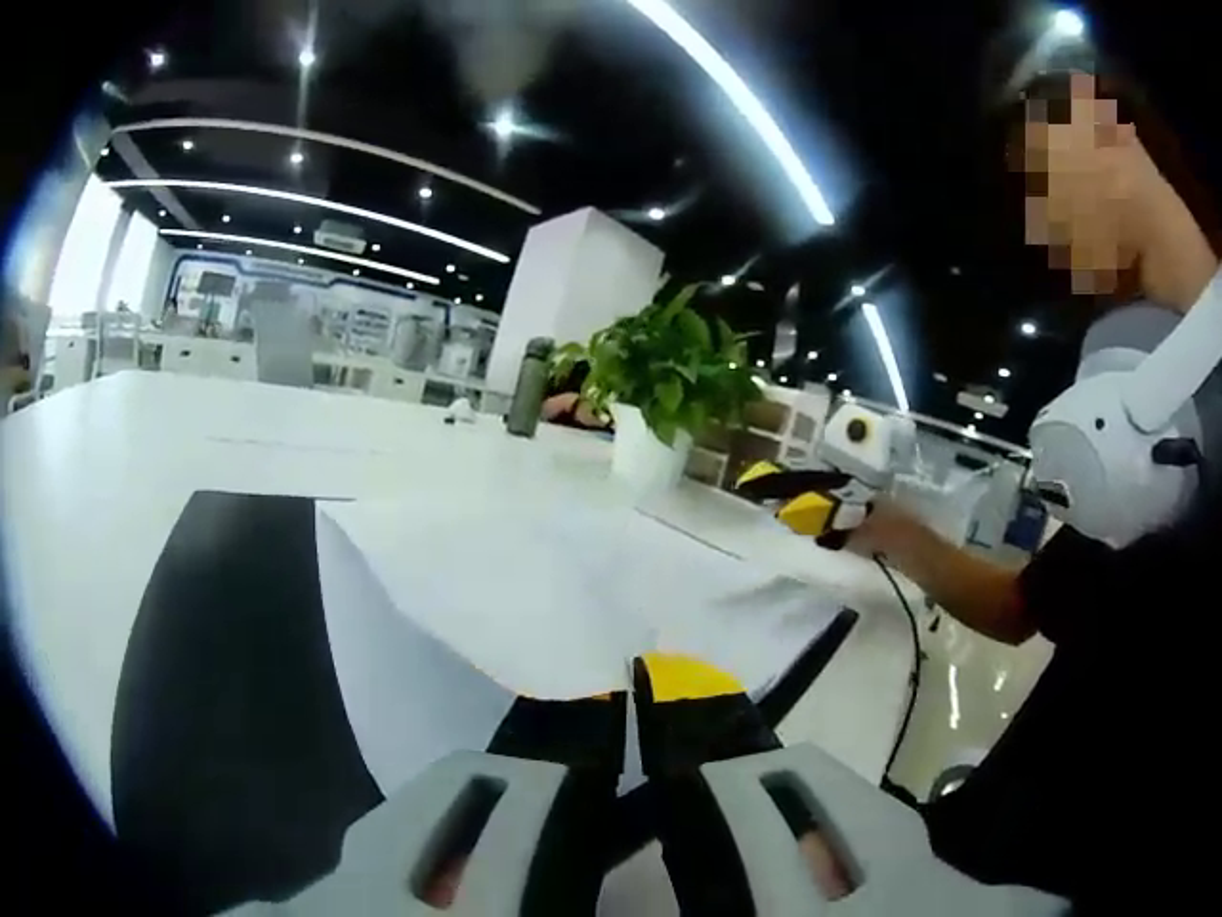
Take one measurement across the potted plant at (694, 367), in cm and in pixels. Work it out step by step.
Actual span ≈ 27.7 cm
Endpoints: (613, 417), (744, 338)
Span in pixels = √((744 - 613)² + (417 - 338)²) = 153 px
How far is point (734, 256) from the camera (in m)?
3.67
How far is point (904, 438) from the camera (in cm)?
31.8
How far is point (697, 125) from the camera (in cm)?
201.0
